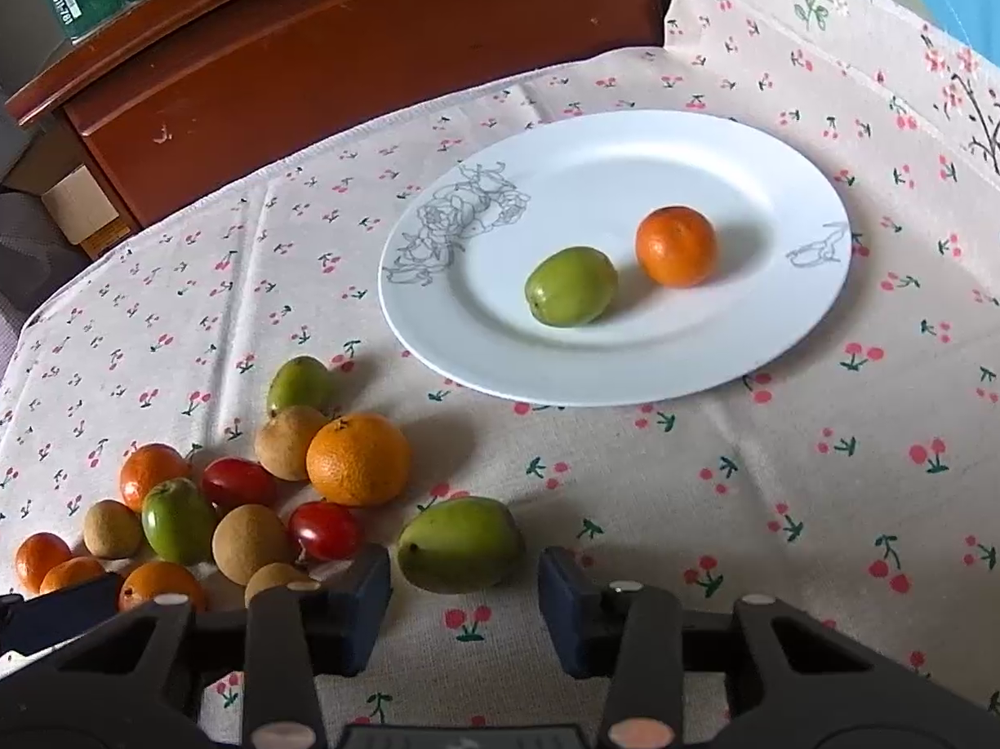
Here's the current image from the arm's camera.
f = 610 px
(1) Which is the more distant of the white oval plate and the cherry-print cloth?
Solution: The white oval plate
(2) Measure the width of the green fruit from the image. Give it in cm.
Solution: 3.4 centimetres
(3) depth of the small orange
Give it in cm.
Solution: 20.2 centimetres
